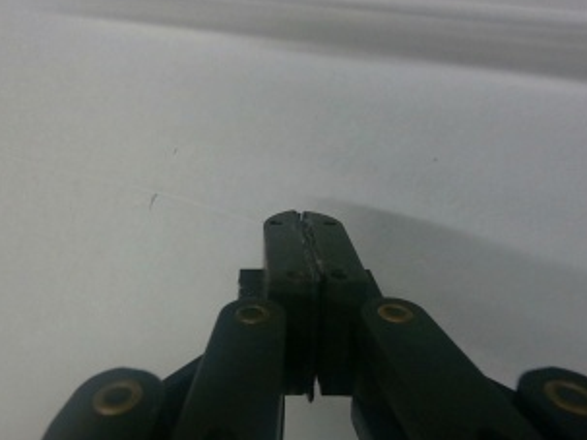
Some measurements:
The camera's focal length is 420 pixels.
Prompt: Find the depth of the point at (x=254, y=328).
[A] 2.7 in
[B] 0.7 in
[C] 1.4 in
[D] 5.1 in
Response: [A] 2.7 in

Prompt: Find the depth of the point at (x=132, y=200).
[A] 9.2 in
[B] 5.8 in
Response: [B] 5.8 in

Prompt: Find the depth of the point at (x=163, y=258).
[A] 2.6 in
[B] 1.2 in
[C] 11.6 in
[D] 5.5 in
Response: [D] 5.5 in

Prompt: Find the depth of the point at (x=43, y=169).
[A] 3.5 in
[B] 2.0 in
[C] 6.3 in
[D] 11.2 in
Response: [C] 6.3 in

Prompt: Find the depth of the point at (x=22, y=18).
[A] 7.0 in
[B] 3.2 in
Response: [A] 7.0 in

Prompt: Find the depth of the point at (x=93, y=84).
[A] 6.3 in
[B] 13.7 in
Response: [A] 6.3 in

